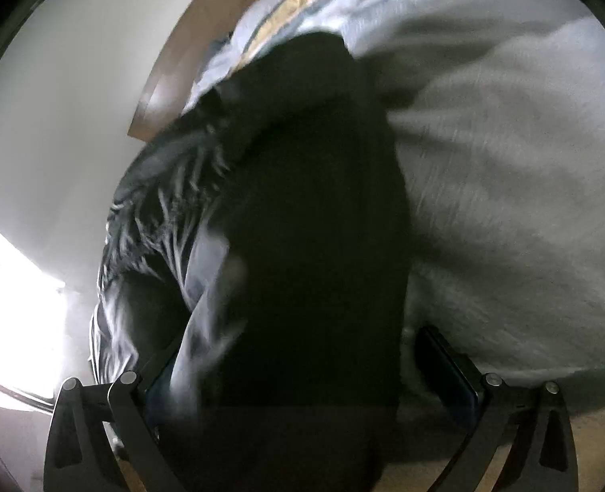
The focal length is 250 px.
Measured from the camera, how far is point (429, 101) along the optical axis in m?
0.11

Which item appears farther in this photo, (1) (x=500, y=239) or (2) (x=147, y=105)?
(2) (x=147, y=105)

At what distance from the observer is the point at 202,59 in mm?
1082

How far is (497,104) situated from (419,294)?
0.11 meters

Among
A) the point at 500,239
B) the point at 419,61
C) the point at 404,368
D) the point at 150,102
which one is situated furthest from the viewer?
the point at 150,102

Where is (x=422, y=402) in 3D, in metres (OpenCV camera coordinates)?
(0.051, 0.067, 0.081)

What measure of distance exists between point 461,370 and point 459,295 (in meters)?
0.03

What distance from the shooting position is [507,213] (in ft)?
0.24

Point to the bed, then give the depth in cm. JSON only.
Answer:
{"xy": [506, 180], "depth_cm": 7.5}

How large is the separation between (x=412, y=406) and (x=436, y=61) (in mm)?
203

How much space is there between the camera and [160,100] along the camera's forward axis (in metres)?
1.29

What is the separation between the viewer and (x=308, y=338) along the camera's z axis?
8.6cm

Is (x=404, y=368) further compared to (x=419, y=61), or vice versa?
(x=419, y=61)

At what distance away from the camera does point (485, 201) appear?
0.265 ft

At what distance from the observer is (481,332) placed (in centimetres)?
7.0

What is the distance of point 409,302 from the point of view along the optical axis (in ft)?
0.32

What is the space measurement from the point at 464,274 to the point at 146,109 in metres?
1.99

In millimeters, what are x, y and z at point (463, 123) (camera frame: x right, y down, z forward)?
(81, -63, 95)
